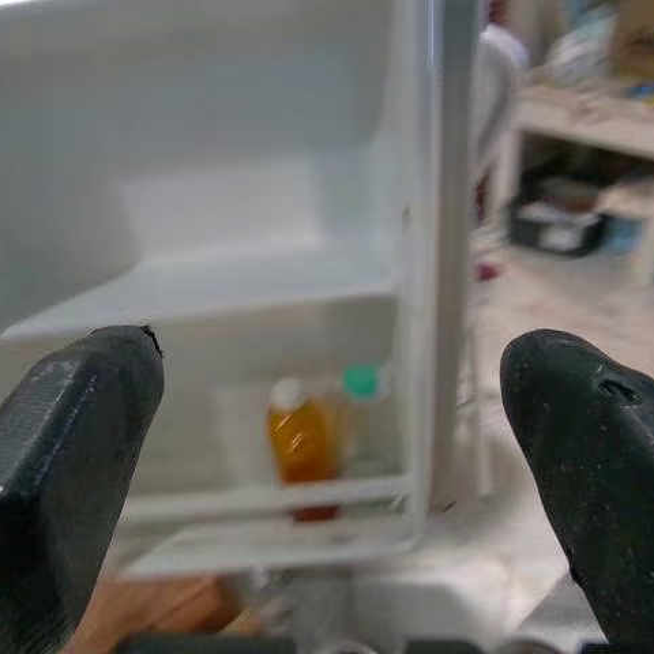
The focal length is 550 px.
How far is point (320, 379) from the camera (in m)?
0.498
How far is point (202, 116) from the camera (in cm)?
37.5
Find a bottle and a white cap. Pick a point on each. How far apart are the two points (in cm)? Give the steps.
Bottle: at (300, 436), depth: about 52.1 cm
White cap: at (288, 394), depth: about 51.3 cm
Offset in the image plane: about 4.2 cm
Depth offset = 52.1 - 51.3 = 0.8 cm
Distance = sqrt(offset in the image plane^2 + depth offset^2) = sqrt(4.2^2 + 0.8^2) = 4.3 cm
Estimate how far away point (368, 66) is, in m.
0.347
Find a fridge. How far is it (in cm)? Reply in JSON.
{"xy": [233, 176], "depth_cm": 40.3}
